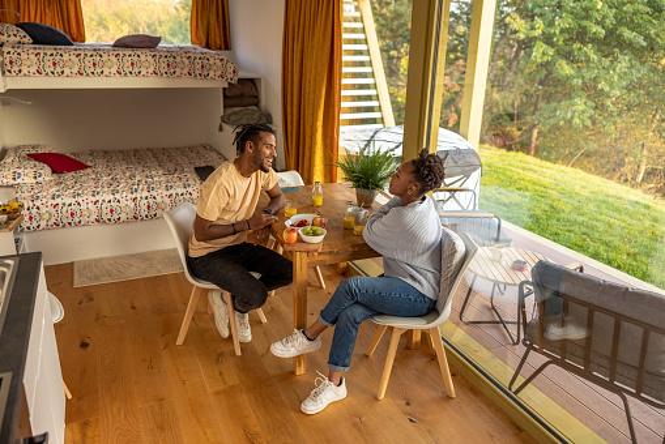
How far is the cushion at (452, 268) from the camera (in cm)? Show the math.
Edges: (446, 227), (440, 312)
Actual size ≈ 33.7 cm
Size in pixels = sqrt((446 - 440)^2 + (312 - 227)^2) = 85 px
Focal length ≈ 520 px
Distance = focal length * actual size / size in pixels = 520 * 33.7 / 85 = 206.2 cm
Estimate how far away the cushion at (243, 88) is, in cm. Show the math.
Edges: (223, 89), (258, 89)
Actual size ≈ 29.9 cm
Size in pixels = 258 - 223 = 35 px
Distance = focal length * actual size / size in pixels = 520 * 29.9 / 35 = 444.2 cm
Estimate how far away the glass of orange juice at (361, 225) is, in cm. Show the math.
Edges: (364, 211), (357, 235)
Actual size ≈ 11.3 cm
Size in pixels = sqrt((364 - 357)^2 + (235 - 211)^2) = 25 px
Distance = focal length * actual size / size in pixels = 520 * 11.3 / 25 = 235.0 cm
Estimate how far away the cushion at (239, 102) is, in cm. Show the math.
Edges: (223, 103), (259, 101)
Actual size ≈ 31.6 cm
Size in pixels = sqrt((259 - 223)^2 + (103 - 101)^2) = 36 px
Distance = focal length * actual size / size in pixels = 520 * 31.6 / 36 = 456.4 cm
